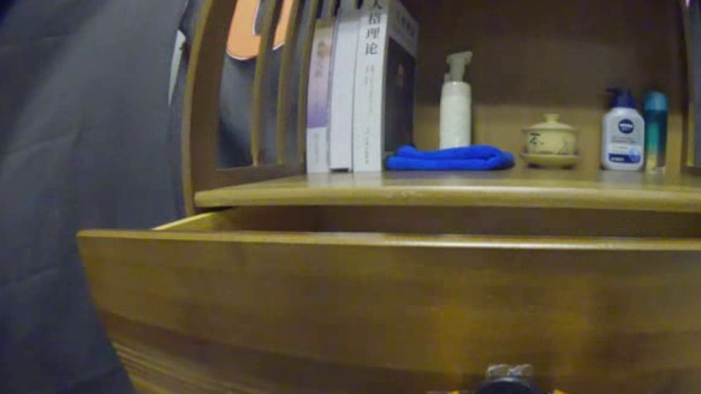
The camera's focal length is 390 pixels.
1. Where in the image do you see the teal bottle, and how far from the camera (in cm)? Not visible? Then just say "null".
(x=655, y=124), 43.7 centimeters
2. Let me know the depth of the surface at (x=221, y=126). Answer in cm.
Its depth is about 121.1 centimeters.
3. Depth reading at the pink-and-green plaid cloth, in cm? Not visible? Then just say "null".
null
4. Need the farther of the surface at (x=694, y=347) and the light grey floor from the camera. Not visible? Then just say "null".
null
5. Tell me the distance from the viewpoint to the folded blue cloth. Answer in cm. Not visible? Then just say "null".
The folded blue cloth sits about 47.8 centimeters away.
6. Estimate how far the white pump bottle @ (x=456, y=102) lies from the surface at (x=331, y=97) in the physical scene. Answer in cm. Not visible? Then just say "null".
It's about 18.4 centimeters.
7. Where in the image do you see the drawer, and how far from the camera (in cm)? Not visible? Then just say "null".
(x=502, y=321), 13.6 centimeters
